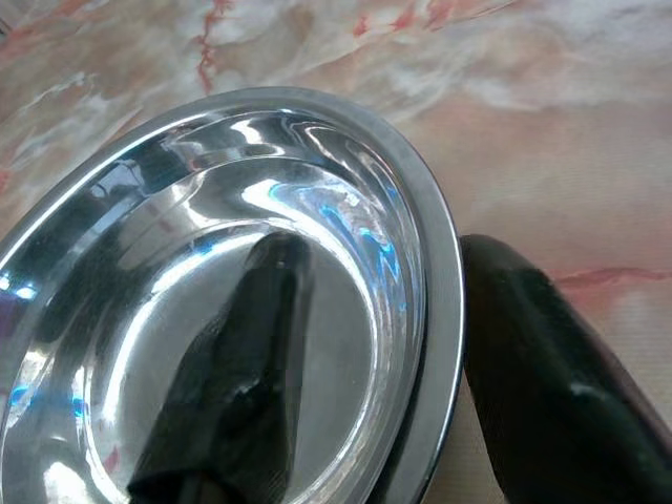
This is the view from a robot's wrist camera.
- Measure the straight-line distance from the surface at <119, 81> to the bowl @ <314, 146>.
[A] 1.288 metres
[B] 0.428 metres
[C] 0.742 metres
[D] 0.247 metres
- D
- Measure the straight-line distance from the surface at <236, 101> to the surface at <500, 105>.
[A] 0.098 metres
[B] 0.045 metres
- A
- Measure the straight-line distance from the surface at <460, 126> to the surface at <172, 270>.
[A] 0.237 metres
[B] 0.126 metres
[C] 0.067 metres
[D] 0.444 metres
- B
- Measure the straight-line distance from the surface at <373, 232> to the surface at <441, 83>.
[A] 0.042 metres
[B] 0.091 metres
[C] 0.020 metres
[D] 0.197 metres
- B
